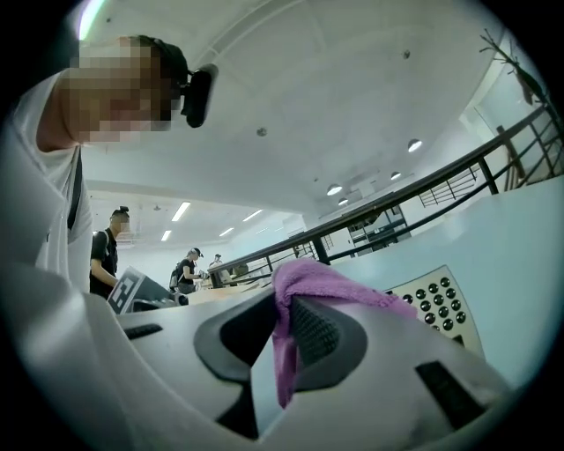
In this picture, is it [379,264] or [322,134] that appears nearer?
[379,264]

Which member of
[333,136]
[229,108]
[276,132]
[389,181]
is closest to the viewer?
[229,108]

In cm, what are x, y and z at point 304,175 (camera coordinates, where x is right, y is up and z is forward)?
(74.4, 161.7, 433.6)

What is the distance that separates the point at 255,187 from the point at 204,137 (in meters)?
1.562

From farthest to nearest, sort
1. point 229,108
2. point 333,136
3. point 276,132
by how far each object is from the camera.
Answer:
1. point 333,136
2. point 276,132
3. point 229,108

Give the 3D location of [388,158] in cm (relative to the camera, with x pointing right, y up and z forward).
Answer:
(429.6, 262.2, 426.5)

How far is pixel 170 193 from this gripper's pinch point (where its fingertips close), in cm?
227.0

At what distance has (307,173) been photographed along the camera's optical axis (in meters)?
4.278

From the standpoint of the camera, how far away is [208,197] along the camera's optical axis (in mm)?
2118

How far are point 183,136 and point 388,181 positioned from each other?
768.4cm

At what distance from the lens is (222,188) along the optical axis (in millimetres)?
2389

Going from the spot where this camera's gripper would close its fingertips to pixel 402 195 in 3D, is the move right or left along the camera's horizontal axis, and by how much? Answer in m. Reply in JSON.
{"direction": "right", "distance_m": 0.693}

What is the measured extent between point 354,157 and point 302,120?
2522mm

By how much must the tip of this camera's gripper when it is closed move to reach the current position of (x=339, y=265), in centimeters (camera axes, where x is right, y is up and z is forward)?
(31.7, -17.6, 56.5)

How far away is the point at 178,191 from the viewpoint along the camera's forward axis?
5.445ft

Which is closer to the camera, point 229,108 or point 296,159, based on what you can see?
point 229,108

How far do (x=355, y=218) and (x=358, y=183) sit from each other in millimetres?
6068

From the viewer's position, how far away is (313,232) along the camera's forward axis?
89.2 centimetres

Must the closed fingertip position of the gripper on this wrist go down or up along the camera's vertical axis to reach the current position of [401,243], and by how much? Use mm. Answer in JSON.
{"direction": "down", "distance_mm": 48}

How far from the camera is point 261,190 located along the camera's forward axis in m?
3.342

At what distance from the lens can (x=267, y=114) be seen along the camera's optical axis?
2219mm

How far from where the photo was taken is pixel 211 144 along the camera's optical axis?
2284mm

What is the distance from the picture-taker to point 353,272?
497 millimetres

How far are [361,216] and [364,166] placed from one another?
5.209 meters

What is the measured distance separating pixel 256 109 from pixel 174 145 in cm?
161.2

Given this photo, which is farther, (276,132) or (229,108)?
(276,132)

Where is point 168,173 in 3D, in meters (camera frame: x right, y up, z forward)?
(-1.673, 0.741, 1.540)
